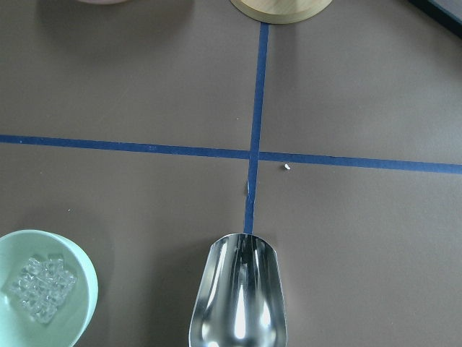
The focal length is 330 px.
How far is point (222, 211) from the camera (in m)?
0.383
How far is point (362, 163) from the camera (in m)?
0.374
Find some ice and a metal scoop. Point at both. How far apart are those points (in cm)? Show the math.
Ice: pixel (39, 285), depth ≈ 38.3 cm
Metal scoop: pixel (238, 296), depth ≈ 34.9 cm
Difference across the image ≈ 22.9 cm
Depth difference = 38.3 − 34.9 = 3.4 cm
Straight-line distance = √(difference across the image² + depth difference²) = √(22.9² + 3.4²) = 23.2 cm
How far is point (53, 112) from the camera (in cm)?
41.1
